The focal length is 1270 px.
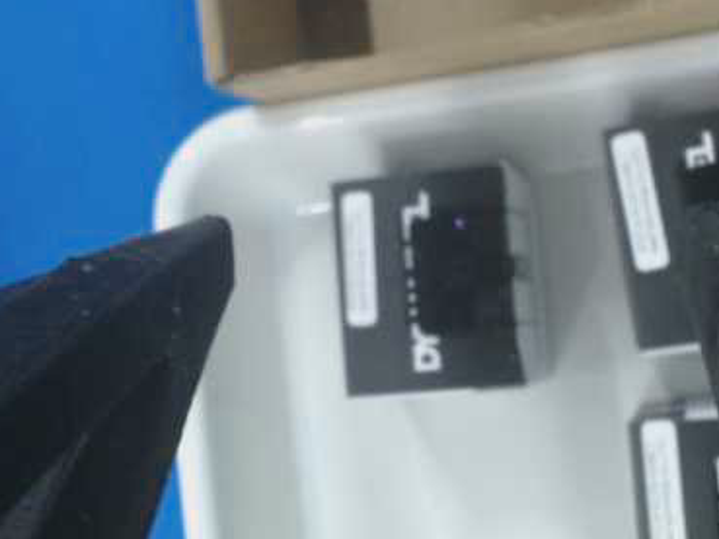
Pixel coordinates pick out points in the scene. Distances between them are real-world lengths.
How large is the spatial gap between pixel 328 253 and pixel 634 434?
0.115 metres

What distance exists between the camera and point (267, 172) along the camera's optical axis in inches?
14.49

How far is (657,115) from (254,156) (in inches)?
4.45

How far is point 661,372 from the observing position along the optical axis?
356 millimetres

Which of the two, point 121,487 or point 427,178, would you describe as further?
point 427,178

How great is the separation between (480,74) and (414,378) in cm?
8.2

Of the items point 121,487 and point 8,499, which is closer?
point 8,499

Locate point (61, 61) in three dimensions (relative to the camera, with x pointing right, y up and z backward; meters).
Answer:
(-0.096, 0.067, -0.408)

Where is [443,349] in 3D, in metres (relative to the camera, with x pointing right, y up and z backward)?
(0.021, -0.020, -0.315)

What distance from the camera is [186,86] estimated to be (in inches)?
15.65

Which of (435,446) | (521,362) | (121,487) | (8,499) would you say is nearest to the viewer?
(8,499)

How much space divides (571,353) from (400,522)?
0.233 ft

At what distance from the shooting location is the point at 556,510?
36.3 centimetres

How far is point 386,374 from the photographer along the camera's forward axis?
318 millimetres

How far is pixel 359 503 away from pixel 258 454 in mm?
33

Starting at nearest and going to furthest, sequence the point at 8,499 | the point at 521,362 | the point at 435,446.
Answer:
the point at 8,499, the point at 521,362, the point at 435,446

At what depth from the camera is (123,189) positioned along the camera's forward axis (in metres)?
0.402

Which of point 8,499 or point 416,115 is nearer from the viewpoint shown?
point 8,499

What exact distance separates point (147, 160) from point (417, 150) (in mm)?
92

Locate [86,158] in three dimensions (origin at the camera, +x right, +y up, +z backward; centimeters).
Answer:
(-8.7, 3.5, -40.5)

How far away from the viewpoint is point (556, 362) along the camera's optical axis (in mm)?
364

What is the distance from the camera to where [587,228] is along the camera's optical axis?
0.364 m

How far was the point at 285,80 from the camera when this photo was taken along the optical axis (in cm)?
32.3
